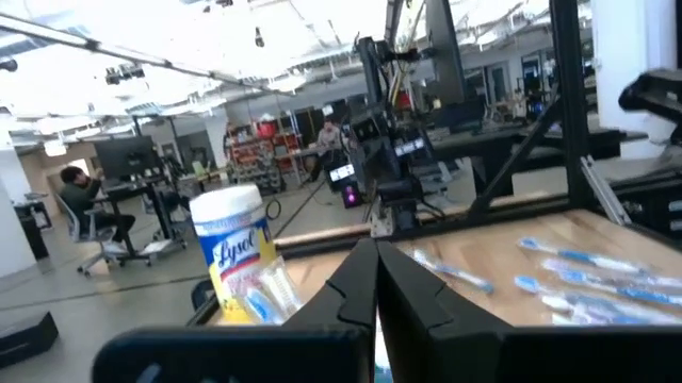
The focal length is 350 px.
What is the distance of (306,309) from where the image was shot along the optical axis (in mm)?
63

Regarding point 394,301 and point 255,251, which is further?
point 255,251

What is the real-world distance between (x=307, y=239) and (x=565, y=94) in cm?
64.3

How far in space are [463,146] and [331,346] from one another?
1.136 metres

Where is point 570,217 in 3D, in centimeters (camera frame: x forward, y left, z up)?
(69.8, -46.2, -4.7)

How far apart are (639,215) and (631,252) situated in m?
0.254

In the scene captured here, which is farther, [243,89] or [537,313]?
[243,89]

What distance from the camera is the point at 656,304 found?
409 mm

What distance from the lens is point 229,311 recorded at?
1.823 feet

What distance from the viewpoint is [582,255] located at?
0.545m

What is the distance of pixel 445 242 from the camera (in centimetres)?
71.6

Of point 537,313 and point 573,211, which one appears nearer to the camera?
point 537,313

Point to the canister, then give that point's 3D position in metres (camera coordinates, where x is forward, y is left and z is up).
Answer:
(237, 252), at (0.521, 0.162, -0.088)

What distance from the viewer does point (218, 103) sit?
17.366 ft

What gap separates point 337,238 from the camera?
846mm

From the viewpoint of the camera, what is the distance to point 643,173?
728mm

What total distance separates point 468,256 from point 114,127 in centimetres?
584.6

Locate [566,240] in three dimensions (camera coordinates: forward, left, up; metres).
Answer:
(0.606, -0.394, -0.082)
